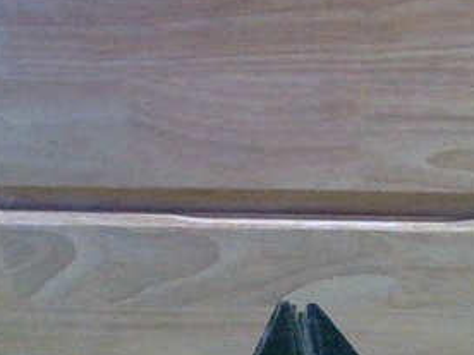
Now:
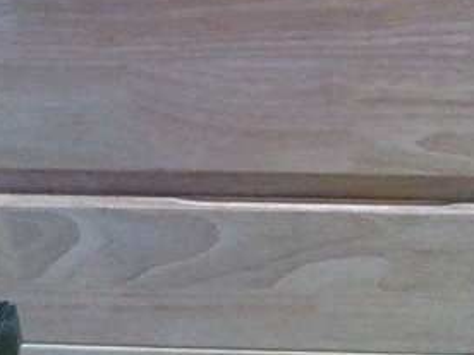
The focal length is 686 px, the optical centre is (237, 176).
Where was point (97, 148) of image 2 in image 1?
[92, 165]
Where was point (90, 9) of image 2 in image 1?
[82, 22]
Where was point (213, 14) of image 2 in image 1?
[213, 27]
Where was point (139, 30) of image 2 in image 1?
[135, 43]
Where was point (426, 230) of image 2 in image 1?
[437, 248]
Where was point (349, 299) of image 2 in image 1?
[356, 317]
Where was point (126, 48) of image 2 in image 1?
[121, 63]
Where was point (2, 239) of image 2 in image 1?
out of view
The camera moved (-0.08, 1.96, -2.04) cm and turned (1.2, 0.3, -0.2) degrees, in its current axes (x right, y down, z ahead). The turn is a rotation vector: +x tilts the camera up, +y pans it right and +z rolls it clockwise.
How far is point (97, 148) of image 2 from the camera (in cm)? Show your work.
Match in image 1: (92, 165)
Lens distortion: small
Without the rotation = (92, 165) rotated by (-1.2, -0.3, 0.2) degrees = (88, 179)
Disparity in y = 179 - 148 = 31 px
Pixels from centre = 179 - 176 = 3 px
Depth = (focal length * move down - pixels from centre * move ahead) / disparity = (686 * 1.96 - 3 * (-2.04)) / 31 = (1344.56 - (-6.12)) / 31 = 1350.68 / 31 = 43.6 cm
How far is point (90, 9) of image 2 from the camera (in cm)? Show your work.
Match in image 1: (82, 22)
Lens distortion: small
Without the rotation = (82, 22) rotated by (-1.2, -0.3, 0.2) degrees = (79, 36)
Disparity in y = 36 - 9 = 27 px
Pixels from centre = 36 - 176 = -140 px
Depth = (focal length * move down - pixels from centre * move ahead) / disparity = (686 * 1.96 - (-140) * (-2.04)) / 27 = (1344.56 - 285.6) / 27 = 1058.96 / 27 = 39.2 cm
